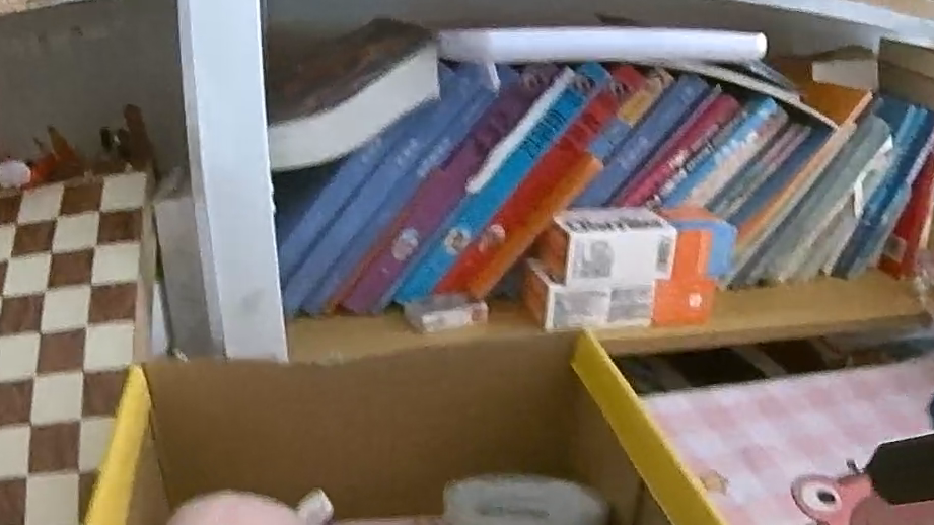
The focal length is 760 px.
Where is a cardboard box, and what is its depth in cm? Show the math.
Pixel: (589, 247)
Opposite edges: (537, 247), (674, 247)
Size in pixels = 674 - 537 = 137 px
Actual size ≈ 10.2 cm
Distance from the camera = focal length · actual size / size in pixels = 760 · 10.2 / 137 = 56.6 cm
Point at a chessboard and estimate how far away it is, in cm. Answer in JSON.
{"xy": [37, 339], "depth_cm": 40.0}
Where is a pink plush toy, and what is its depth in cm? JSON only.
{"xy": [212, 522], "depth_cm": 32.1}
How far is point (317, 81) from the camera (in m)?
0.495
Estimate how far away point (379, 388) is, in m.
0.387
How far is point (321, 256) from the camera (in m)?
0.543
